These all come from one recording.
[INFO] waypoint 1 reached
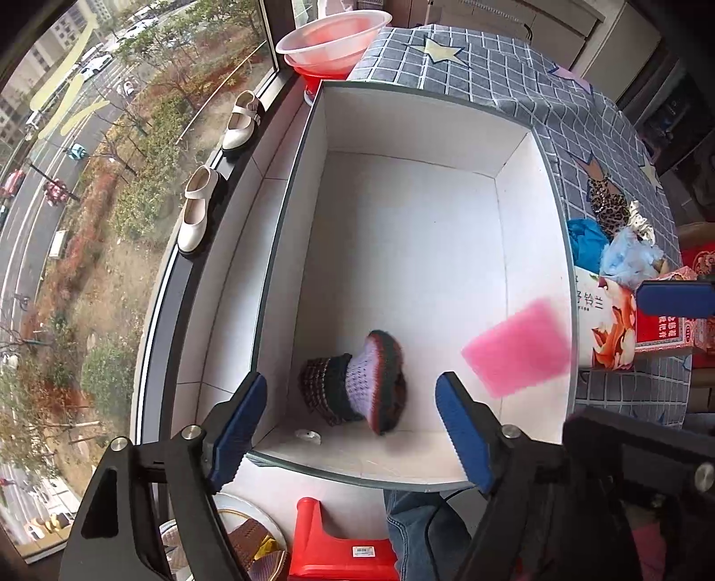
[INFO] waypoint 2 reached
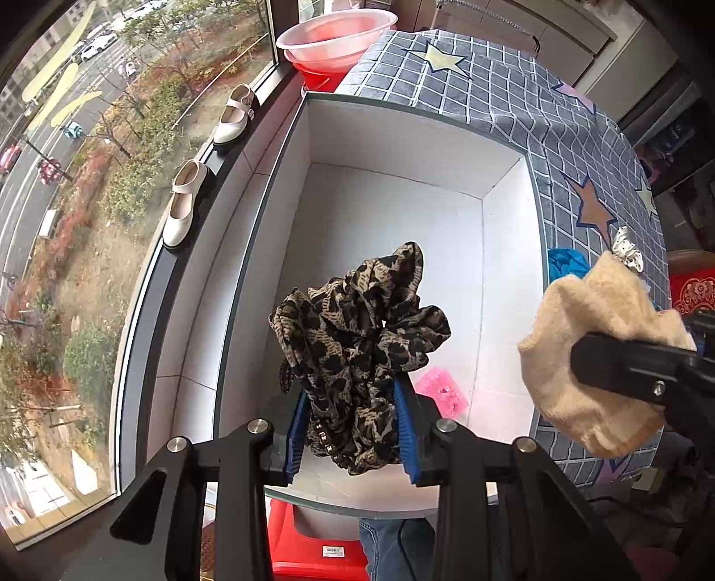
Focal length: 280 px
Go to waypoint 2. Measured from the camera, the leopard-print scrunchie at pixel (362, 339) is 9.9 centimetres away.
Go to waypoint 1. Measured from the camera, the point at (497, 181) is 26.1 centimetres away.
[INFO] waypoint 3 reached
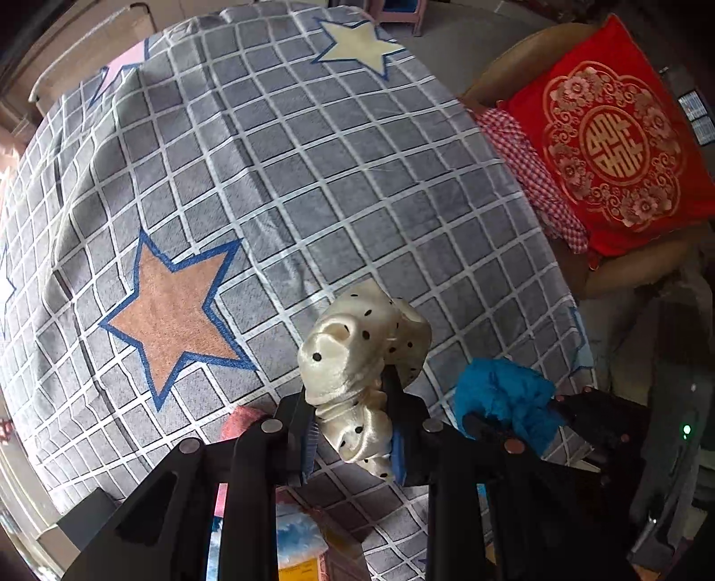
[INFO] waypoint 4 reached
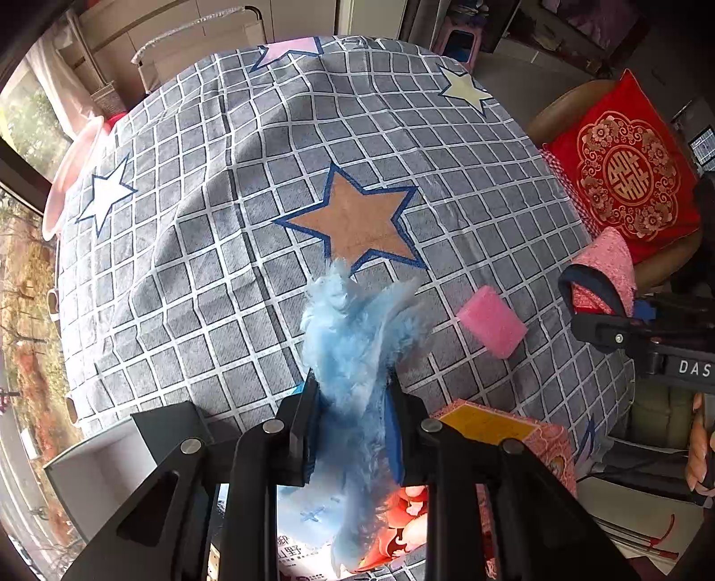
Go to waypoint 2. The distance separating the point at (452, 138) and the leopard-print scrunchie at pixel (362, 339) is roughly 20.5 centimetres.
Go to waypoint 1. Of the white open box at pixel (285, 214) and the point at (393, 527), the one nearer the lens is the white open box at pixel (285, 214).
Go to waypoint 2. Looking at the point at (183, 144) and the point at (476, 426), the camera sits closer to the point at (476, 426).
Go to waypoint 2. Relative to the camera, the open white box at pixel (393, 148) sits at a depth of 22.7 centimetres.
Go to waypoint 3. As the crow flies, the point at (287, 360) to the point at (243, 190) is 14.2 centimetres.
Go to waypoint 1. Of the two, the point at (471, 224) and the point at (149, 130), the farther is the point at (149, 130).
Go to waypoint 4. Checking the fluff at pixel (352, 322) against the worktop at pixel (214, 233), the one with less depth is the fluff.
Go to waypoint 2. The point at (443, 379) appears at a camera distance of 21.7 centimetres.
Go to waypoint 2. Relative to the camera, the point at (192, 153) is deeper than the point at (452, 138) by 120.5 centimetres.
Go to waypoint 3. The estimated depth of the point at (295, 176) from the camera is 20.7 centimetres.
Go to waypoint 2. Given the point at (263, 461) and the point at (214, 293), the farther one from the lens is the point at (214, 293).
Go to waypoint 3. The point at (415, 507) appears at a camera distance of 20.9 centimetres.
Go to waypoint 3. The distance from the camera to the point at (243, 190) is 20.0 centimetres.
